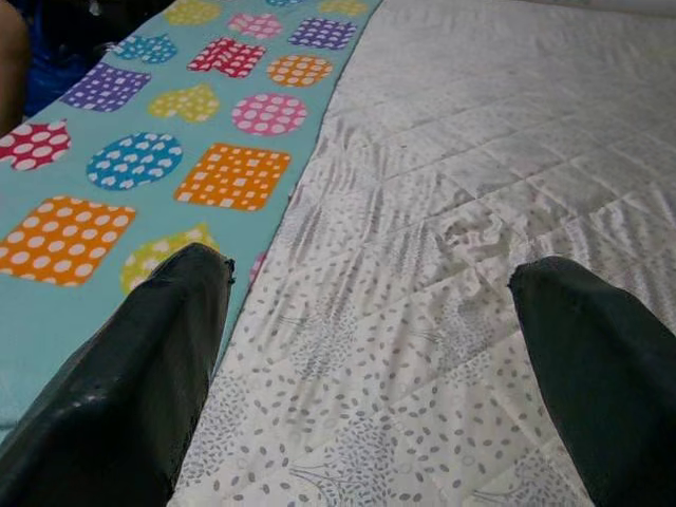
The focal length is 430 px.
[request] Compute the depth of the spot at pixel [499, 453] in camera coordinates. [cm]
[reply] roughly 39.0 cm
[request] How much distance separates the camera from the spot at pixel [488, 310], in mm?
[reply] roughly 492 mm
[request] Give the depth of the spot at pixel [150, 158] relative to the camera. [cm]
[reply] roughly 66.1 cm
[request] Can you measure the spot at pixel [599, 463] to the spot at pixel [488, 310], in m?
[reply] roughly 0.440 m
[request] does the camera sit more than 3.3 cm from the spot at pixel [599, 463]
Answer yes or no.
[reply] yes
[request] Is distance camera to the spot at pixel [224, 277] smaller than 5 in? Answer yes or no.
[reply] yes
